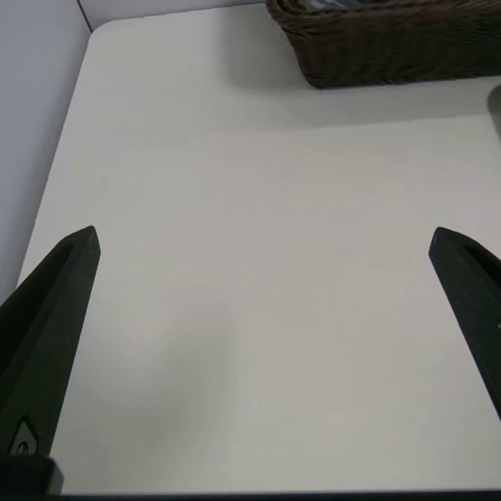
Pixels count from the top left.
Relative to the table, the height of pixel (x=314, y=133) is 0 millimetres.
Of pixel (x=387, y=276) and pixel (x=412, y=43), pixel (x=387, y=276) is lower.
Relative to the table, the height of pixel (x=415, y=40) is 57 millimetres.
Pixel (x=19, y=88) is 59 millimetres above the table.
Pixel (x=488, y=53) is 31 millimetres above the table.
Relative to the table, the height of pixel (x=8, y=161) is 38 millimetres.
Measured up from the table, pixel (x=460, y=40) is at 53 millimetres.
